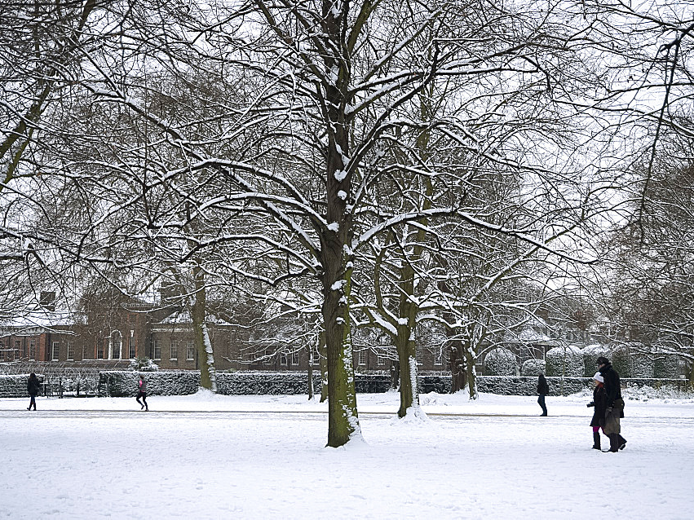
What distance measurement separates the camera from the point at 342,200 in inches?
579

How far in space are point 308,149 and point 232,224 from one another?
2.91m

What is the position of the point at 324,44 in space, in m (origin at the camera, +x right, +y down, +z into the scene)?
(-0.40, -3.90, 13.97)

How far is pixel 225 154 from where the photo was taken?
15337 millimetres

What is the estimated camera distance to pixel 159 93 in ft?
33.6

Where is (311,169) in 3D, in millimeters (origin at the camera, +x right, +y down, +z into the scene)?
(-713, -1836, 15755)

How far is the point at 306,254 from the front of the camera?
1750cm

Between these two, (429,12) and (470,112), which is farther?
(470,112)

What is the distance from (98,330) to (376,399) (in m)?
15.3

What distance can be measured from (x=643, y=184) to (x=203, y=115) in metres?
10.7

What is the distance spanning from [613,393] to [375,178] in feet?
19.4

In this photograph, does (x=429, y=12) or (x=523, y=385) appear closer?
(x=429, y=12)

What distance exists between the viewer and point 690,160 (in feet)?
46.7

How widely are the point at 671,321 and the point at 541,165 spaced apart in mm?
23822

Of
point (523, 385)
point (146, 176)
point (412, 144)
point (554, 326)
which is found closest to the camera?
point (146, 176)

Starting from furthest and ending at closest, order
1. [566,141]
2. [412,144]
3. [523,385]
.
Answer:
[523,385], [412,144], [566,141]

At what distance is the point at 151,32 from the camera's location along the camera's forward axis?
857cm

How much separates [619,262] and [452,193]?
163 inches

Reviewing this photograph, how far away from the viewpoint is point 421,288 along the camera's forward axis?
86.6 ft

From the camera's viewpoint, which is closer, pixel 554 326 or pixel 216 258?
pixel 216 258

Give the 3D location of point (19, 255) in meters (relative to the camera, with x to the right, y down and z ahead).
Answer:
(-5.15, -0.07, 12.30)

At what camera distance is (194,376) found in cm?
4523

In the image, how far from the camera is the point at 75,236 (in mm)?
15925
